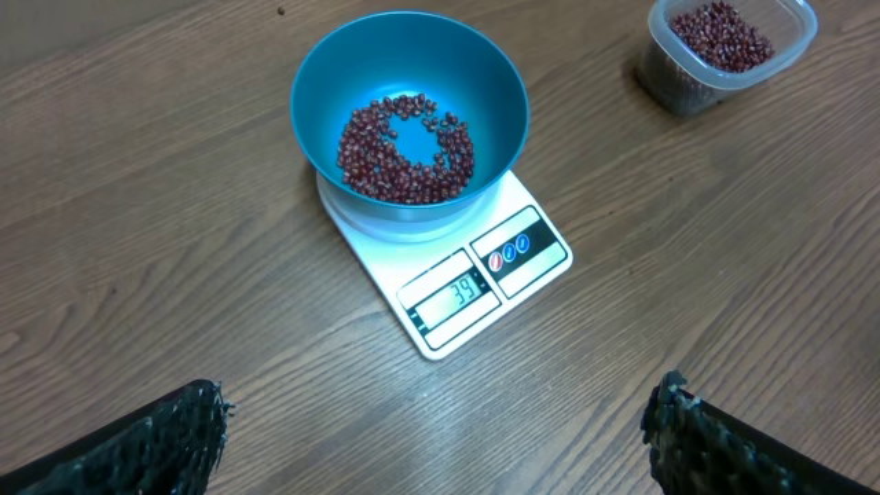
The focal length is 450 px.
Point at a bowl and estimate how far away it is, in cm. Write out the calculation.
Pixel: (402, 52)
Endpoints: (332, 33), (487, 188)
Size in the image = sqrt((487 - 332)^2 + (188 - 33)^2) = 219 px
Real size: about 16.1 cm
Depth = focal length * real size / size in the image = 450 * 16.1 / 219 = 33.1 cm
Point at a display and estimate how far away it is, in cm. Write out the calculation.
Pixel: (459, 293)
Endpoints: (422, 318), (475, 283)
Size in the image = sqrt((475 - 422)^2 + (318 - 283)^2) = 64 px
Real size: about 5.0 cm
Depth = focal length * real size / size in the image = 450 * 5.0 / 64 = 35.2 cm
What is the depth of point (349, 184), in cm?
34.8
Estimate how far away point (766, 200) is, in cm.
43.6
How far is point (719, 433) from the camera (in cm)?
7.5
